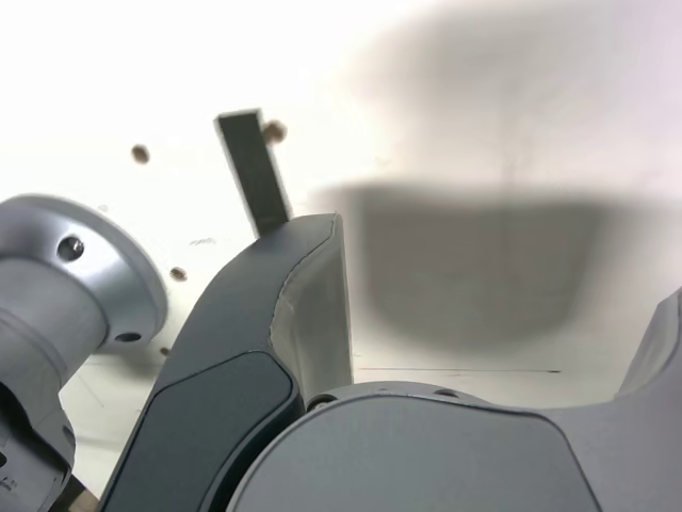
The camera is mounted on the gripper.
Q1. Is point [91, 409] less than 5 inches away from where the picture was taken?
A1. no

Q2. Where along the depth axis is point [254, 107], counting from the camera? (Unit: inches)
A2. 6.3

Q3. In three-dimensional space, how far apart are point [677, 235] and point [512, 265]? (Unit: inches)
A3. 2.4

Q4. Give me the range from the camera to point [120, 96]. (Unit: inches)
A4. 6.6

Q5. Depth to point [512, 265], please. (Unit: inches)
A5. 7.2

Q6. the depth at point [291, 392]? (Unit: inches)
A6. 2.6

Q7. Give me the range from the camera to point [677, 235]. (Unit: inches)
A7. 6.4

